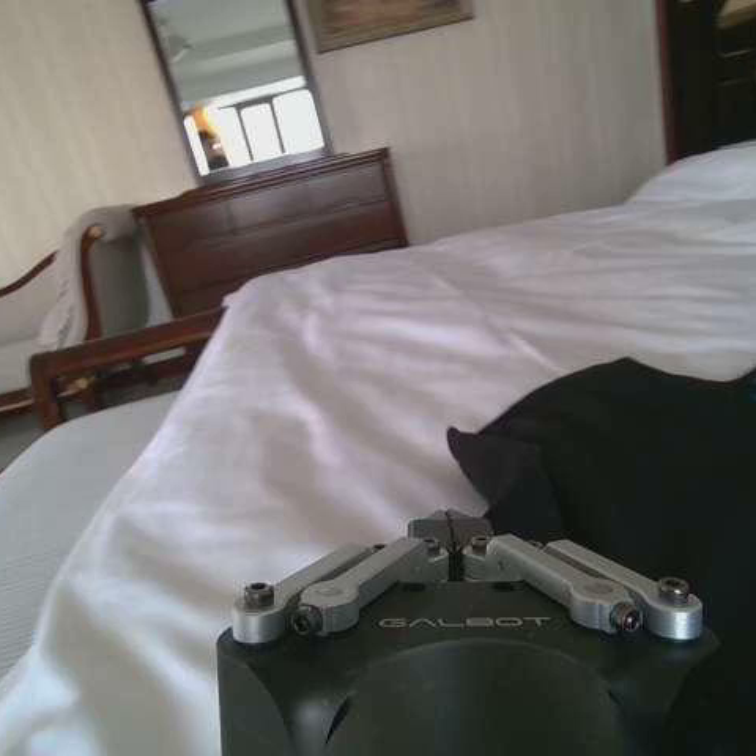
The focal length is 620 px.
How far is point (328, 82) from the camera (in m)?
3.08
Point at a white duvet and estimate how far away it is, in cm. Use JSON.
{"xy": [300, 448], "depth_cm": 48.2}
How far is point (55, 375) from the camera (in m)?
1.40
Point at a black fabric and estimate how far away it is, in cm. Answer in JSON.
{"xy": [690, 479], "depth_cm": 33.8}
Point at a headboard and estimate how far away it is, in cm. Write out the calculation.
Location: (214, 237)
Edge pixels: (155, 264), (394, 189)
Span in the image = sqrt((394 - 155)^2 + (264 - 189)^2) = 250 px
Physical span: about 112.8 cm
Distance from the camera = focal length * physical span / span in the image = 620 * 112.8 / 250 = 279.7 cm
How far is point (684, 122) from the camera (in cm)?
329.6
